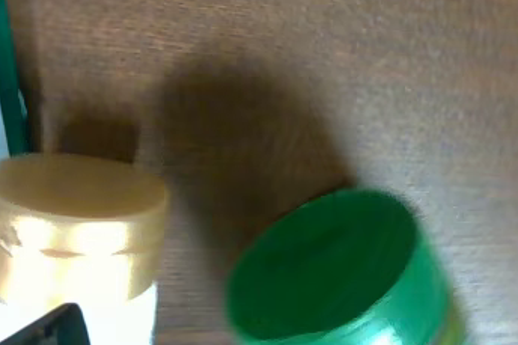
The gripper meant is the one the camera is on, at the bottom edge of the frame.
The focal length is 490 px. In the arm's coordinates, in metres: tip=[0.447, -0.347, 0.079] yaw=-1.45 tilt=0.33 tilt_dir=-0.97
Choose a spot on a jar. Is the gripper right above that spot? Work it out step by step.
Jar: pixel (347, 320)
Spot straight below the gripper: (237, 183)
Error right in the picture ≈ 0.017 m
Error up in the picture ≈ -0.015 m
Picture right, in the arm's axes = (cos(yaw), sin(yaw)) = (cos(-1.45), sin(-1.45)) = (0.121, -0.993)
Picture up, in the arm's axes = (-sin(yaw), cos(yaw)) = (0.993, 0.121)
Move = error right × picture right + error up × picture up = 0.017 × (0.121, -0.993) + (-0.015) × (0.993, 0.121) = (-0.013, -0.019) m
Goal = tip + move = (0.447, -0.347) + (-0.013, -0.019) = (0.434, -0.366) m
Distance to move = √((-0.013)² + (-0.019)²) = 0.023 m
Lined up (within 0.02 m)? 0.023 ≥ 0.02, so no
